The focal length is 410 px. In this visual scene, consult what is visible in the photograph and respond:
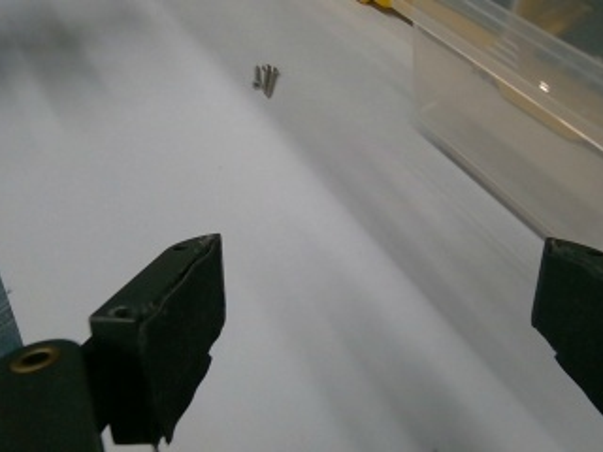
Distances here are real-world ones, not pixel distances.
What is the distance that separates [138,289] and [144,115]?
10.01 inches

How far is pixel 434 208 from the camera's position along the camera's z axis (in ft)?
0.692

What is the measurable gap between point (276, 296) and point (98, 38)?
29.5 centimetres

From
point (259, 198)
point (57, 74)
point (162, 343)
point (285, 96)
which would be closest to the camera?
point (162, 343)

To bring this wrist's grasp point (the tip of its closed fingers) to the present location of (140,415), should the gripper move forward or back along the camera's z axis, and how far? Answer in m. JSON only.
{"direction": "back", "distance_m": 0.043}

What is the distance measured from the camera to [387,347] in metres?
0.180

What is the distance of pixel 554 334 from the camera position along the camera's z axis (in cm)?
8.6

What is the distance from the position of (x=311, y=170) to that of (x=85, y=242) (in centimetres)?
13.8

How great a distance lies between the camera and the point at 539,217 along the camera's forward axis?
7.66 inches

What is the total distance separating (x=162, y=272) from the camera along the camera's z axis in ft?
0.262

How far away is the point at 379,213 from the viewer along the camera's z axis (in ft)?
0.709

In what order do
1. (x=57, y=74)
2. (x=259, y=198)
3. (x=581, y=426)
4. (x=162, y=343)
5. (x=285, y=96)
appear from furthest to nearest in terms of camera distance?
(x=57, y=74), (x=285, y=96), (x=259, y=198), (x=581, y=426), (x=162, y=343)

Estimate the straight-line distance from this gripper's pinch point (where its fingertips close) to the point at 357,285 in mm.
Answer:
91

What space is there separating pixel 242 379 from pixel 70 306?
107mm

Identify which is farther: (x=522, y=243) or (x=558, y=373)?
(x=522, y=243)

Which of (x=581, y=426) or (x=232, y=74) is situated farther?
(x=232, y=74)

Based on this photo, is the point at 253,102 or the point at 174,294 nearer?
the point at 174,294

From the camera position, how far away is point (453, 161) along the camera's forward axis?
22.3cm

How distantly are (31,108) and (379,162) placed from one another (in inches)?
10.71

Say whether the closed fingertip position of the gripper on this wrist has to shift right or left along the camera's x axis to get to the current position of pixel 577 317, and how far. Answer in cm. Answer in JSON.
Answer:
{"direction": "right", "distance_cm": 3.7}

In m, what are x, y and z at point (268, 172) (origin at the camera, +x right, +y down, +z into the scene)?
(-0.019, -0.032, 0.247)

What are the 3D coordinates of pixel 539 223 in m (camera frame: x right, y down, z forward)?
(0.119, -0.001, 0.193)

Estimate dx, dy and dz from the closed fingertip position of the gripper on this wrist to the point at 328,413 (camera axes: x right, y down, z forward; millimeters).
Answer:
(-7, 73, 61)

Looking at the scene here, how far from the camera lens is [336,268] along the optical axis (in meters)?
0.206

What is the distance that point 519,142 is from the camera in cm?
22.0

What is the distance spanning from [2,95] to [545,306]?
405 millimetres

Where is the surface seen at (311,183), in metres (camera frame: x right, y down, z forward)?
(0.007, -0.024, 0.236)
